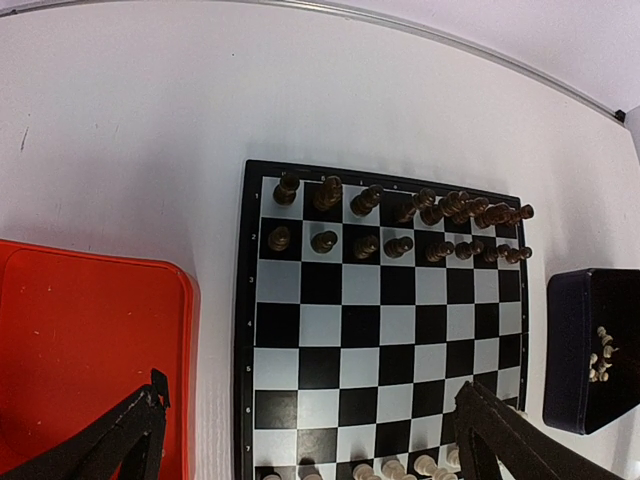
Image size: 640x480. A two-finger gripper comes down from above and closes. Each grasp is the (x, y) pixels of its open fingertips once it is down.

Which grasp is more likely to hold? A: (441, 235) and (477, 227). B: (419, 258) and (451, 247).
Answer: B

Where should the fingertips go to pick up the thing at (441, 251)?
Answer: [[423, 239], [442, 270]]

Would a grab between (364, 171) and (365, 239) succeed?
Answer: Yes

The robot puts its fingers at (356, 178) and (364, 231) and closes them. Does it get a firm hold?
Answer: Yes

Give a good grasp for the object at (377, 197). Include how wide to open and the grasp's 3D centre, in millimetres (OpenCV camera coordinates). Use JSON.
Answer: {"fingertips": [[341, 202], [380, 206]], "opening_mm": 32, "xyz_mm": [40, -23, 262]}

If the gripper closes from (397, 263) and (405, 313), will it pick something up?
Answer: No

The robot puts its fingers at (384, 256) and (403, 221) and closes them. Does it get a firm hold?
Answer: No

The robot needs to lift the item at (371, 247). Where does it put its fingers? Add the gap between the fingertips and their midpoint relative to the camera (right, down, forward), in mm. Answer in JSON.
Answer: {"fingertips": [[343, 238], [377, 259]], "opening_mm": 31, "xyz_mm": [38, 12, 258]}

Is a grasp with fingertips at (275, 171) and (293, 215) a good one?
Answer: Yes

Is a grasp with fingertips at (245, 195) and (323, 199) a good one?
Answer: No

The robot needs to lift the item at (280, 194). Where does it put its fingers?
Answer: [[262, 184], [307, 203]]

